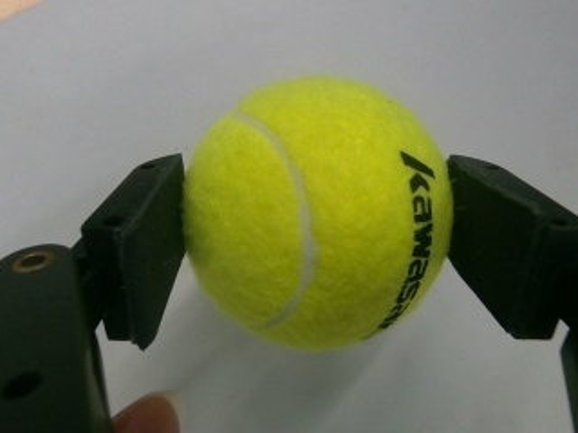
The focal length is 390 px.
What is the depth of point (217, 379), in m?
0.136
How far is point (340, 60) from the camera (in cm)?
19.7
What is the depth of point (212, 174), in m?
0.075
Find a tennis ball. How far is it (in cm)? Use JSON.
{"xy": [316, 202], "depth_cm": 6.5}
